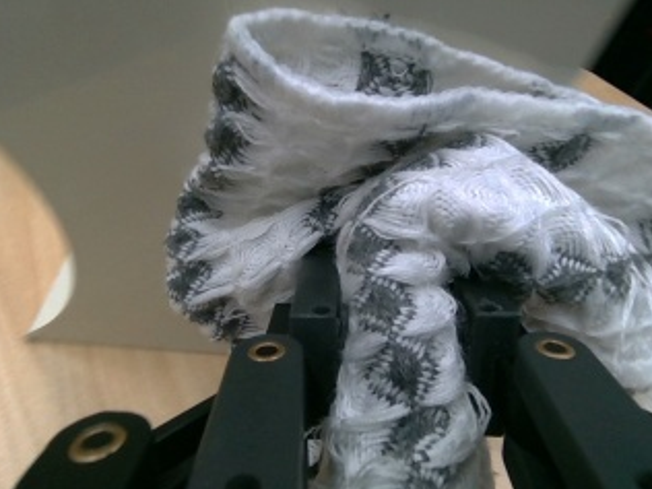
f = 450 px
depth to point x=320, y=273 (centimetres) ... 8.7
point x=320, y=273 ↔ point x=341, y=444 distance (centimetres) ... 3.1
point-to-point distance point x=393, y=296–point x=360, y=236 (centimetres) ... 1.3
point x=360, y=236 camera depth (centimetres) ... 8.2
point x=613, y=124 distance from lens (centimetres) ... 8.8
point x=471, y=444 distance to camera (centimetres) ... 7.1
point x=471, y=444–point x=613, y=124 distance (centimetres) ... 6.9
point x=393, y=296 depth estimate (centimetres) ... 7.6
